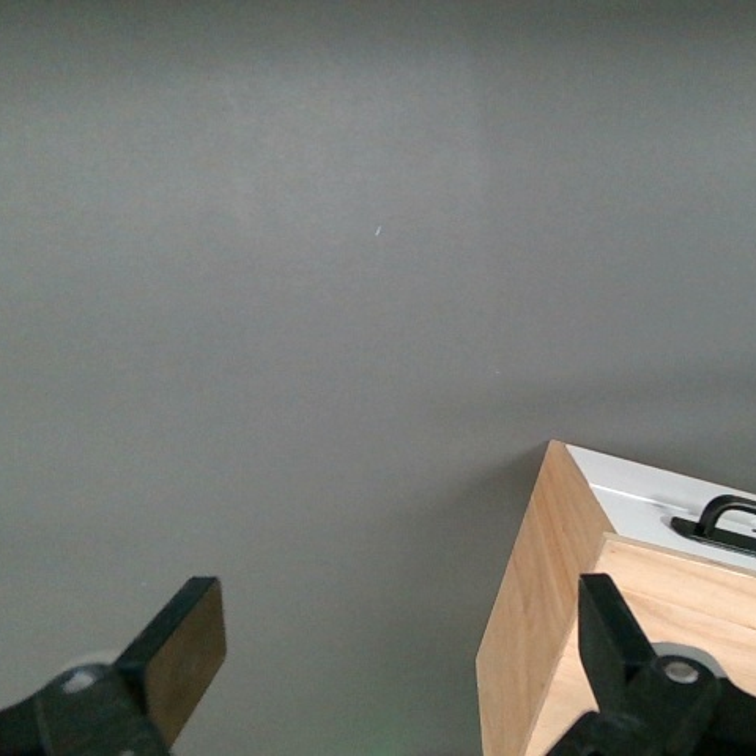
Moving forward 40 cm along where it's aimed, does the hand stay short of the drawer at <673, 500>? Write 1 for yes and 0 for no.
0
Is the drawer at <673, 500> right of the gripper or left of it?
right
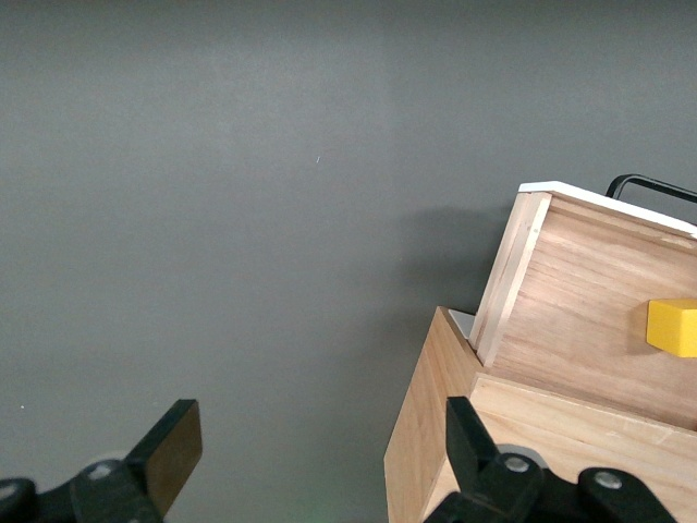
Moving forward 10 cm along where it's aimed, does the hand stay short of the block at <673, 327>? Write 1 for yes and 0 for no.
1
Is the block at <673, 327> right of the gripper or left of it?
right
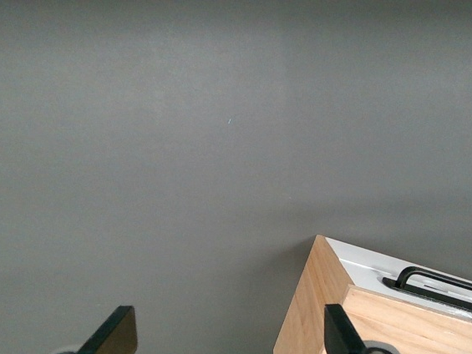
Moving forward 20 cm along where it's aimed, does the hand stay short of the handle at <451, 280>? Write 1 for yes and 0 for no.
1
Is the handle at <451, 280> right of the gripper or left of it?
right
